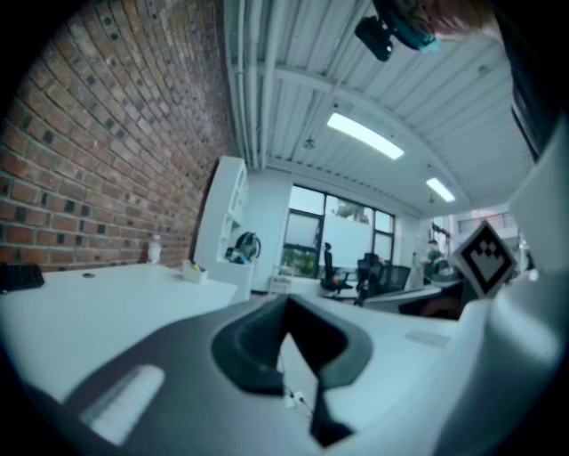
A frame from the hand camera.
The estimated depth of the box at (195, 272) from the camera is 57.9 centimetres.
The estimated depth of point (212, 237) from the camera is 123.2 centimetres.
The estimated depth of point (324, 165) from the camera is 279.2 centimetres.
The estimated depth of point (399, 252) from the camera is 337.4 centimetres.
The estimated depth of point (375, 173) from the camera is 263.8 centimetres.
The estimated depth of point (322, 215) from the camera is 320.7 centimetres.
